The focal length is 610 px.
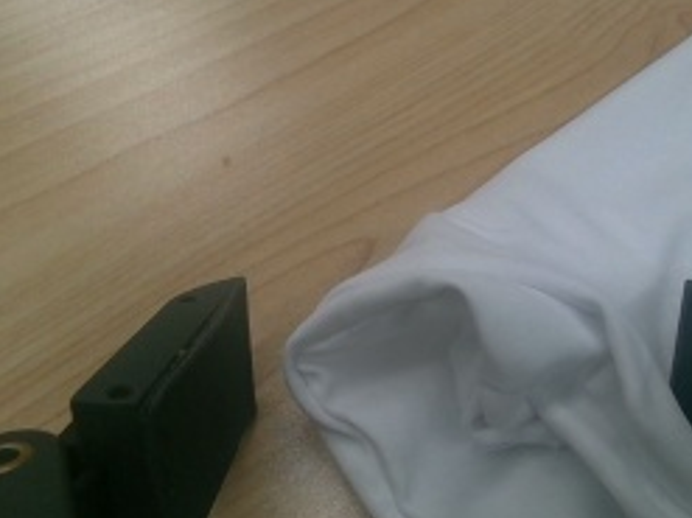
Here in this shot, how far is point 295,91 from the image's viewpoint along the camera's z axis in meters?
0.144

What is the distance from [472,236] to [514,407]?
3.0 cm

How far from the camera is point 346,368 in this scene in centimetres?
9.1

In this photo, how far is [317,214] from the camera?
12.5 cm

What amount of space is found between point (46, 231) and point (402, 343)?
0.257 ft

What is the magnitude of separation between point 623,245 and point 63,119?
12.2 cm

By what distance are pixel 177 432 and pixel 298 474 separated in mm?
32

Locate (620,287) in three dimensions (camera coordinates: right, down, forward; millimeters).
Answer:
(45, 5, 96)

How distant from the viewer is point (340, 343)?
91mm

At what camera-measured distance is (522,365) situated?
85 mm

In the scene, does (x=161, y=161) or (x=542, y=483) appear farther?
(x=161, y=161)

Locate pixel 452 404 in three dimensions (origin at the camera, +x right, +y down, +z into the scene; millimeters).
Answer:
(16, 22, 89)

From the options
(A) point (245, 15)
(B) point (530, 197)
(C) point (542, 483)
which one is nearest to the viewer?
(C) point (542, 483)

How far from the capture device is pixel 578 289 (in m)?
0.093

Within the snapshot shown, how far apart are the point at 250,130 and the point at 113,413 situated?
0.282 feet

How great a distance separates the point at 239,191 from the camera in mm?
129

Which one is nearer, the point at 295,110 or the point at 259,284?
the point at 259,284

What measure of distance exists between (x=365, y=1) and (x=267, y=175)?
0.199ft

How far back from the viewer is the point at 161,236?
12.4 centimetres

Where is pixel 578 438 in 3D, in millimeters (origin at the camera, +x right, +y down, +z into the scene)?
(34, 26, 84)

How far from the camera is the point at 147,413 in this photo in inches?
2.54

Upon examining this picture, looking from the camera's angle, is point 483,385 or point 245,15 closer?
point 483,385

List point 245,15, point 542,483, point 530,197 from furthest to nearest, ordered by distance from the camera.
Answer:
1. point 245,15
2. point 530,197
3. point 542,483
